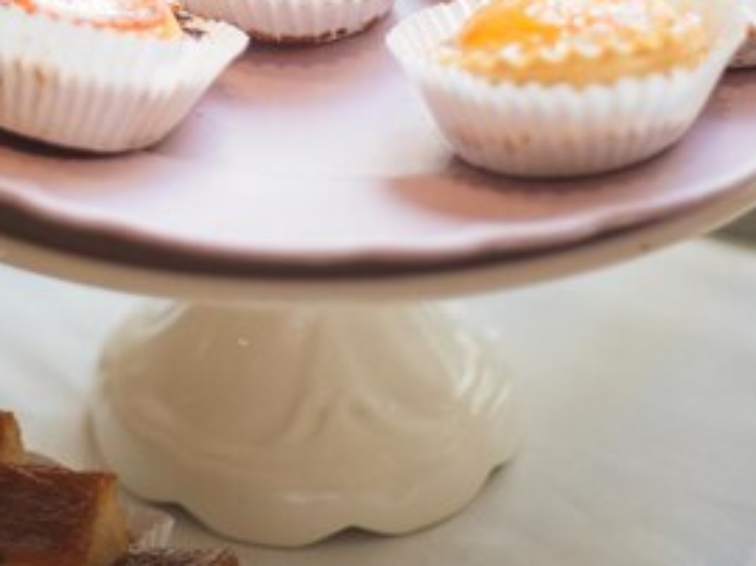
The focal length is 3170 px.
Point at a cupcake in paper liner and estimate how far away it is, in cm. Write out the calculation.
Pixel: (569, 71)
Edges: (415, 85), (735, 49)
Apparent span = sqrt((735 - 415)**2 + (85 - 49)**2) = 322 px
Real span ~ 7.5 cm
Distance from the camera = focal length * real span / apparent span = 3170 * 7.5 / 322 = 73.8 cm
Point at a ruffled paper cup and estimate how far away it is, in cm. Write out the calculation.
Pixel: (561, 110)
Edges: (424, 102), (712, 91)
Apparent span = sqrt((712 - 424)**2 + (102 - 91)**2) = 288 px
Real span ~ 6.7 cm
Distance from the camera = focal length * real span / apparent span = 3170 * 6.7 / 288 = 73.7 cm
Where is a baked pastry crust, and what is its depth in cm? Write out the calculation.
Pixel: (578, 32)
Edges: (446, 46), (704, 29)
Apparent span = sqrt((704 - 446)**2 + (46 - 29)**2) = 259 px
Real span ~ 6.1 cm
Distance from the camera = focal length * real span / apparent span = 3170 * 6.1 / 259 = 74.7 cm
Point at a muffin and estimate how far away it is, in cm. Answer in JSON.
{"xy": [68, 49], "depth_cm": 73.8}
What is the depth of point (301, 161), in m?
0.756
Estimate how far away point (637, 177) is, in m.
0.740
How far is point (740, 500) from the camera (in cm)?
89.7
